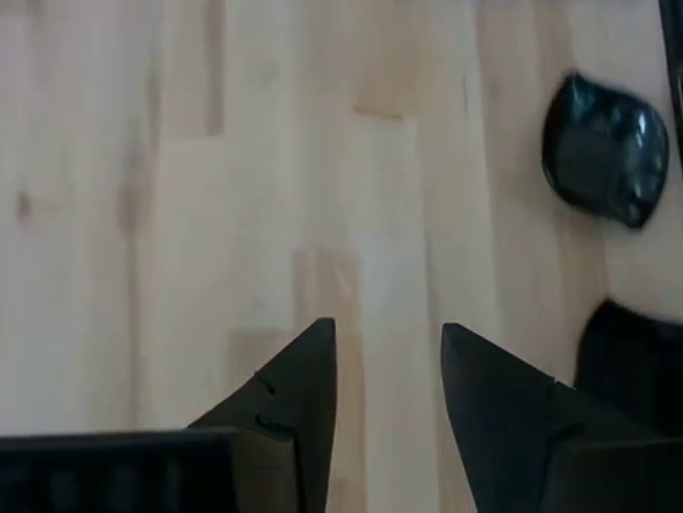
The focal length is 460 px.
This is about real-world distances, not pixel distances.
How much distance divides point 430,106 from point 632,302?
0.191 m

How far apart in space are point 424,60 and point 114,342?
0.278 metres

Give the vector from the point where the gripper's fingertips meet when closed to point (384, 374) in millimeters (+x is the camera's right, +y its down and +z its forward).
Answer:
(15, 55, 182)

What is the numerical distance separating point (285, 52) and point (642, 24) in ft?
0.856

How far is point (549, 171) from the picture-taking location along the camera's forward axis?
0.945 feet

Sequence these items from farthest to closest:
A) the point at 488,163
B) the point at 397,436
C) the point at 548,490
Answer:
the point at 488,163, the point at 397,436, the point at 548,490

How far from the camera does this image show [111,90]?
310mm

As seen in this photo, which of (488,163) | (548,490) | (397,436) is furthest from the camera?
(488,163)

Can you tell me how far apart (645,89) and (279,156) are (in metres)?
0.265

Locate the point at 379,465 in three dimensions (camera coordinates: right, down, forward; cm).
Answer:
(2.4, 13.0, 28.4)

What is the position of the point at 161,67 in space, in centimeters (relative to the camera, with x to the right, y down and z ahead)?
(-12.2, -12.7, 31.4)

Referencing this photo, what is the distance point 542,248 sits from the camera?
306 mm

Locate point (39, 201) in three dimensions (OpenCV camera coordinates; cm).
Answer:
(-19.4, -3.5, 29.9)

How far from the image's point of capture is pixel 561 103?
0.974 feet

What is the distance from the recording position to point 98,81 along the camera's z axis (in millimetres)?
311

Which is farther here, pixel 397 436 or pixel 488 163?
pixel 488 163

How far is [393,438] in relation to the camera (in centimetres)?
28.6

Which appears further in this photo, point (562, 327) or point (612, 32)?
point (612, 32)

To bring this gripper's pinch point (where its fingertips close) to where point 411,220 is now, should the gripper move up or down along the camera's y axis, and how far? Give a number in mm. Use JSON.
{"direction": "up", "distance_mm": 44}

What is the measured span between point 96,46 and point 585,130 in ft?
1.080

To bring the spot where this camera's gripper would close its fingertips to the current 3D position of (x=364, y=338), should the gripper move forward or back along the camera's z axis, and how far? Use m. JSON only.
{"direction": "forward", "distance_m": 0.185}

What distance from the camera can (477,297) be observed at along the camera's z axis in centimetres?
30.0

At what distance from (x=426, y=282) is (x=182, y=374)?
16.4 centimetres

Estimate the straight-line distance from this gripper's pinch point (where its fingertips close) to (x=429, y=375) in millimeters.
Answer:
196

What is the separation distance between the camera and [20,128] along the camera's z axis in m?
0.305

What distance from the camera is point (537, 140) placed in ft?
1.037

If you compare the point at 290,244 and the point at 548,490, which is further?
the point at 290,244
